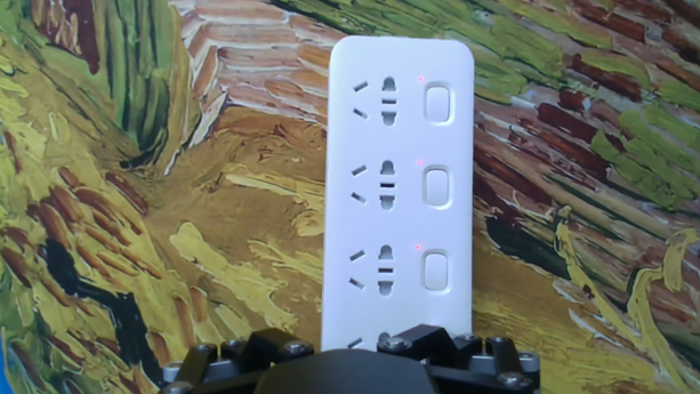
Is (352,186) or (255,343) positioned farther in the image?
(352,186)

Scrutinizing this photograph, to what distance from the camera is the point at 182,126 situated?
0.276 m

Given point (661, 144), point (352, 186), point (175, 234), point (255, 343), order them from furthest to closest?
point (661, 144)
point (175, 234)
point (352, 186)
point (255, 343)

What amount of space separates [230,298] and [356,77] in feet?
0.436

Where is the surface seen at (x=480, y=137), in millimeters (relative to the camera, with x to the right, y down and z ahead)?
(73, -33, 287)

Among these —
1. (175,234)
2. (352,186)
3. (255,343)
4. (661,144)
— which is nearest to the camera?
(255,343)

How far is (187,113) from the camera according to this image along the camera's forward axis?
10.90 inches

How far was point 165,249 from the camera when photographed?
27.3 centimetres

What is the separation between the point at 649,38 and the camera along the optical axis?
0.296 metres

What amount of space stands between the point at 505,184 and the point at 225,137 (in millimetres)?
156

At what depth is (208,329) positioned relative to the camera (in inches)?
10.73

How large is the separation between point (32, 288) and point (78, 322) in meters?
0.029

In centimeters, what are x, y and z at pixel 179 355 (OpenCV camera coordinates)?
(-8.8, 8.2, 27.1)

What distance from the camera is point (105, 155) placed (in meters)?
0.273

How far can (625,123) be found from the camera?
293 mm

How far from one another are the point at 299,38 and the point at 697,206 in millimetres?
244

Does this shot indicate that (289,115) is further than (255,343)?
Yes

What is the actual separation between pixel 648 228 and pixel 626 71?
0.090 m

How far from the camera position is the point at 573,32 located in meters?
0.293

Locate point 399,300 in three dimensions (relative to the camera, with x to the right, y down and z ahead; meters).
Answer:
(0.024, 0.050, 0.250)

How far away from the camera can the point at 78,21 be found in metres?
0.275

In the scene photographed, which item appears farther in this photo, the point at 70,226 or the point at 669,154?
the point at 669,154
